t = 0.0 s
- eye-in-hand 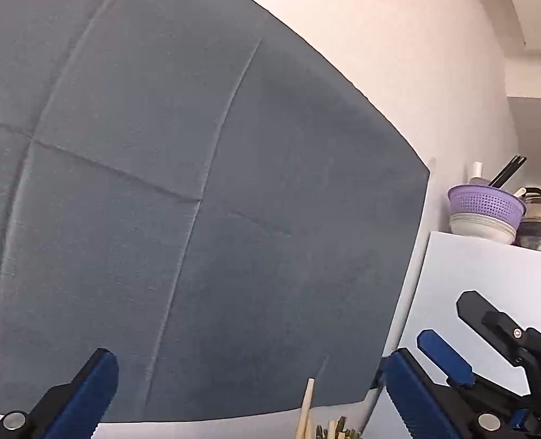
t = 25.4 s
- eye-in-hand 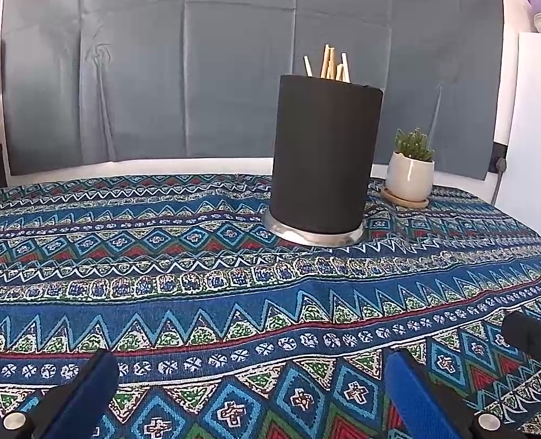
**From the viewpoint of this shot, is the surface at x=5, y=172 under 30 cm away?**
No.

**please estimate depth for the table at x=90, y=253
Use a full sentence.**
From where the picture was taken, the table at x=90, y=253 is about 27.9 cm away.

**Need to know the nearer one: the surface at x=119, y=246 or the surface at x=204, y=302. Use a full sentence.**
Weighing the surface at x=119, y=246 against the surface at x=204, y=302 for camera distance, the nearer is the surface at x=204, y=302.

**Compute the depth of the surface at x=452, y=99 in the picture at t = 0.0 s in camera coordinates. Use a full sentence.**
The distance between the lens and the surface at x=452, y=99 in the picture at t = 0.0 s is 90.2 cm.

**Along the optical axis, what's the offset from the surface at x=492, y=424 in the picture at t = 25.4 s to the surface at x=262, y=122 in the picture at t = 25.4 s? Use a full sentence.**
Compared with the surface at x=492, y=424 in the picture at t = 25.4 s, the surface at x=262, y=122 in the picture at t = 25.4 s is farther from the lens by 57.0 cm.

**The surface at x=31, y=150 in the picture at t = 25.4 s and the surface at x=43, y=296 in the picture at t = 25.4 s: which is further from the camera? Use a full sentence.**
Looking at the surface at x=31, y=150 in the picture at t = 25.4 s and the surface at x=43, y=296 in the picture at t = 25.4 s, the one further back is the surface at x=31, y=150 in the picture at t = 25.4 s.

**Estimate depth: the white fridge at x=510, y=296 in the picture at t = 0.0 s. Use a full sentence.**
The white fridge at x=510, y=296 in the picture at t = 0.0 s sits 62.6 cm from the camera.

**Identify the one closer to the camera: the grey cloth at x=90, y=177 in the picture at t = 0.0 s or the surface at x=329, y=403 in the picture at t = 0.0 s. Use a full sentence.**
Between the grey cloth at x=90, y=177 in the picture at t = 0.0 s and the surface at x=329, y=403 in the picture at t = 0.0 s, the one more in the foreground is the grey cloth at x=90, y=177 in the picture at t = 0.0 s.

